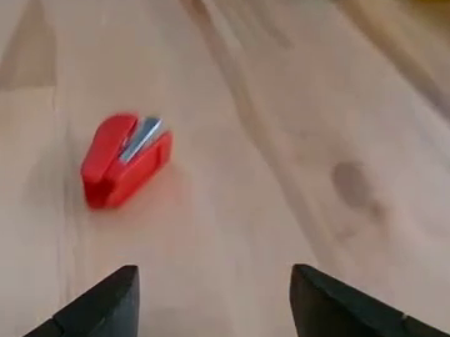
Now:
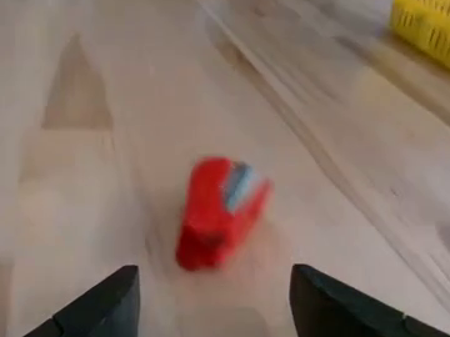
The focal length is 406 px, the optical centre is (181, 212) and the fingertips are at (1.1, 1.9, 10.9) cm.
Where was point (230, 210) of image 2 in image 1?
[123, 160]
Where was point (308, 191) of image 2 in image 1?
[219, 136]
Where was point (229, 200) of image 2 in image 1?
[124, 152]
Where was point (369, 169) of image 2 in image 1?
[286, 111]
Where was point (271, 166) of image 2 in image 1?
[190, 114]
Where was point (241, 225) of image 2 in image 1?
[136, 172]
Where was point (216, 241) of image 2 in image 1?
[107, 185]
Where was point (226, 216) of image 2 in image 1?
[119, 166]
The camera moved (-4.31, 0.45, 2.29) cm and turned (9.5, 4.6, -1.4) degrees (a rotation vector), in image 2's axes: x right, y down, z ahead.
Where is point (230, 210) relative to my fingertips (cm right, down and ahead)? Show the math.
Same point in image 1: (123, 160)
Lens distortion: small
Without the rotation = (123, 160) rotated by (-9.5, -4.6, 1.4) degrees = (90, 226)
Shift in x = 90 - 230 = -140 px
Pixels from centre = 90 - 181 = -91 px
Depth = (focal length × move right - pixels from centre × move ahead) / shift = (406 × (-4.31) - (-91) × 2.29) / (-140) = (-1749.86 - (-208.39)) / (-140) = -1541.47 / (-140) = 11.0 cm
Right of the camera = (x - centre x) × depth / focal length = (230 - 181) × 11.0 / 406 = 1.3 cm
Down from the camera = (y - centre y) × depth / focal length = (210 - 212) × 11.0 / 406 = -0.1 cm
From the fingertips = (right, down, depth) - fingertips = (1.3, -0.1, 11.0) - (1.1, 1.9, 10.9) = (0.2, -2.0, 0.1) cm
Between the fingers? maybe
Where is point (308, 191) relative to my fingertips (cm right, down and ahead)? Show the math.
Same point in image 1: (219, 136)
Lens distortion: small
Without the rotation = (219, 136) rotated by (-9.5, -4.6, 1.4) degrees = (187, 205)
Shift in x = 187 - 308 = -121 px
Pixels from centre = 187 - 181 = 6 px
Depth = (focal length × move right - pixels from centre × move ahead) / shift = (406 × (-4.31) - 6 × 2.29) / (-121) = (-1749.86 - 13.74) / (-121) = -1763.6 / (-121) = 14.6 cm
Right of the camera = (x - centre x) × depth / focal length = (308 - 181) × 14.6 / 406 = 4.6 cm
Down from the camera = (y - centre y) × depth / focal length = (191 - 212) × 14.6 / 406 = -0.8 cm
From the fingertips = (right, down, depth) - fingertips = (4.6, -0.8, 14.6) - (1.1, 1.9, 10.9) = (3.5, -2.7, 3.7) cm
Between the fingers? no
